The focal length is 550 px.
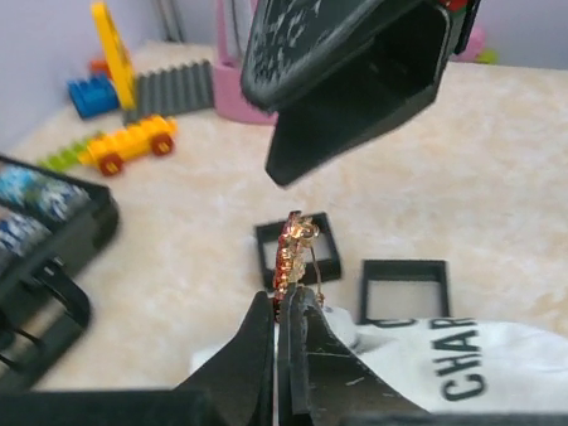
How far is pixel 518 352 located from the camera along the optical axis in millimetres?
338

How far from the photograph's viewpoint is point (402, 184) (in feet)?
1.82

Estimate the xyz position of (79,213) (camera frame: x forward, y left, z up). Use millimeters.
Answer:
(505, 189, -1)

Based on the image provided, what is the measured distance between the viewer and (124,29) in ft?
2.89

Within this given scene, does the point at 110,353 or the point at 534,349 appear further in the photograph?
the point at 110,353

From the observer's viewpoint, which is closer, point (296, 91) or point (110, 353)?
point (296, 91)

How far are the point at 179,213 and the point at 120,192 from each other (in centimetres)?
9.1

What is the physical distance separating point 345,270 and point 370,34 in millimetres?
326

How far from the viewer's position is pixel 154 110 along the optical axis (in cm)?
73.2

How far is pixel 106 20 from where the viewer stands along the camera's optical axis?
2.279ft

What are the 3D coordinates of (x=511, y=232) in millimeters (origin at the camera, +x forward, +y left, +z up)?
(482, -203, -17)

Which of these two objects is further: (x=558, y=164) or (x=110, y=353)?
(x=558, y=164)

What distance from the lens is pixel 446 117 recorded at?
633 mm

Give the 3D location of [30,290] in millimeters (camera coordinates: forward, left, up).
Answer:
(461, 216, -66)

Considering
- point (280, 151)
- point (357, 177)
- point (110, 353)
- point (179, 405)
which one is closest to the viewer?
point (179, 405)

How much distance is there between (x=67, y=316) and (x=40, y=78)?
0.43 meters

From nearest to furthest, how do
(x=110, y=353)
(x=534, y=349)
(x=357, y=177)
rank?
(x=534, y=349), (x=110, y=353), (x=357, y=177)

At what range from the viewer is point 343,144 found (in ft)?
0.72

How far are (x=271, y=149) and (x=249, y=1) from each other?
448 mm

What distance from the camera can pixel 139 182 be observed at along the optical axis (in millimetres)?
625

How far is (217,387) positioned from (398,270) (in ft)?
1.27

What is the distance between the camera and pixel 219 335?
0.44 metres

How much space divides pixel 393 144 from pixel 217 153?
204mm
